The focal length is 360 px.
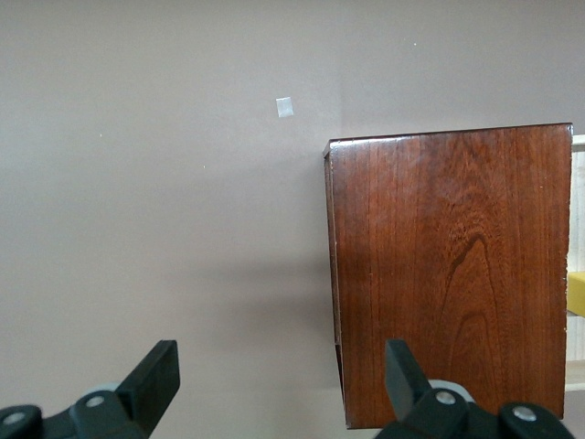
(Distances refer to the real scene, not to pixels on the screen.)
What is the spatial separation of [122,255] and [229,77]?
357mm

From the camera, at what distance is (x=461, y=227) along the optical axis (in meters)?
0.387

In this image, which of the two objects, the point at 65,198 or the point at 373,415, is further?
the point at 65,198

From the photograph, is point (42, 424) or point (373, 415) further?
point (373, 415)

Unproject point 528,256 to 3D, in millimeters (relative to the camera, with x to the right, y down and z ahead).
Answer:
(259, 37, 389)

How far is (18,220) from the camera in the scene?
618 millimetres

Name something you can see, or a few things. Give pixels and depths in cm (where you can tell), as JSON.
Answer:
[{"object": "block", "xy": [576, 293]}, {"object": "box", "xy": [448, 265], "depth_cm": 39.3}]

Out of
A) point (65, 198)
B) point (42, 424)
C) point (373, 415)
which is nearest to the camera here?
point (42, 424)

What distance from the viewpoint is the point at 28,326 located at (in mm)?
644

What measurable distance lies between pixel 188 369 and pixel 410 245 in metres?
0.477

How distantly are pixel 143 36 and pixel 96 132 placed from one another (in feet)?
0.577

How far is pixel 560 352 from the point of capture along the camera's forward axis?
405 mm

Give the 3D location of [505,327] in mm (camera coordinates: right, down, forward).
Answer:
(240, 119, 402)

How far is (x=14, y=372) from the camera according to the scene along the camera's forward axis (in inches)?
25.91

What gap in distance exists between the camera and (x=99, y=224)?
61.4 centimetres

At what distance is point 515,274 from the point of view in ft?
1.288

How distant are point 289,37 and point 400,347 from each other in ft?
1.797

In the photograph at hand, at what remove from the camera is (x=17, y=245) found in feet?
2.047
